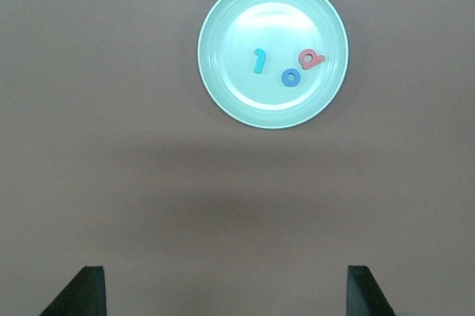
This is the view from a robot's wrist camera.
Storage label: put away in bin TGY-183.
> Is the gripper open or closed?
Open.
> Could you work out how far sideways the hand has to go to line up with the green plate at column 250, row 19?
I'd say 0.6 cm to the right.
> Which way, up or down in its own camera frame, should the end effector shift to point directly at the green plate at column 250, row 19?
I'd say up.
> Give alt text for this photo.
Three small colorful pieces on a mint plate
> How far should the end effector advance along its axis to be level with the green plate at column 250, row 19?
Approx. 40.4 cm.
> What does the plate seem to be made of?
It seems to be made of plastic.
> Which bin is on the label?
TGY-183
